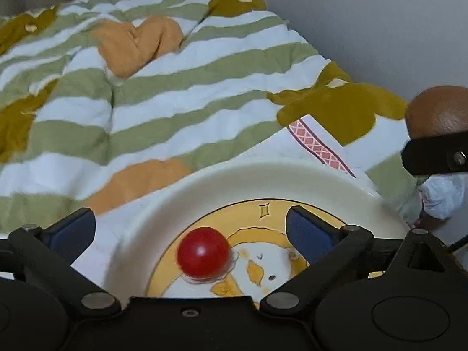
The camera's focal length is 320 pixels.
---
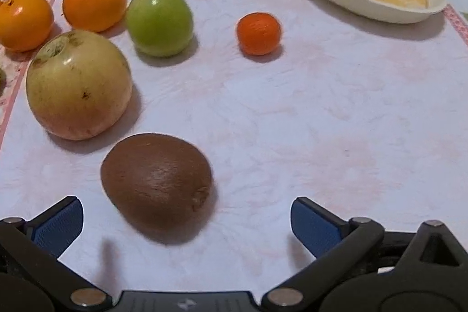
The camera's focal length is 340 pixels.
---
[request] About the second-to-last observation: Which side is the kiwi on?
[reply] right
